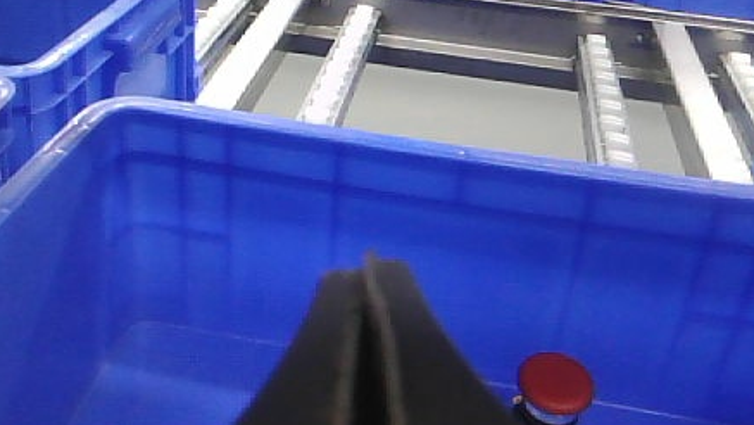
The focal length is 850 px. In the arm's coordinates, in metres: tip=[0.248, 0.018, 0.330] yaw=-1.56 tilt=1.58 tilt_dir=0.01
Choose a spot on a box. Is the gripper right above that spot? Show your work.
Box: at (490, 161)
Spot straight below the gripper: below the picture
Error right in the picture ≈ 0.083 m
Error up in the picture ≈ 0.325 m
Picture right, in the arm's axes = (cos(yaw), sin(yaw)) = (cos(-1.56), sin(-1.56)) = (0.011, -1.000)
Picture up, in the arm's axes = (-sin(yaw), cos(yaw)) = (1.000, 0.011)
Move = error right × picture right + error up × picture up = 0.083 × (0.011, -1.000) + 0.325 × (1.000, 0.011) = (0.326, -0.079) m
Goal = tip + move = (0.248, 0.018) + (0.326, -0.079) = (0.574, -0.061) m
Distance to move = √(0.326² + (-0.079)²) = 0.335 m
Lined up (within 0.02 m)? 0.335 ≥ 0.02, so no
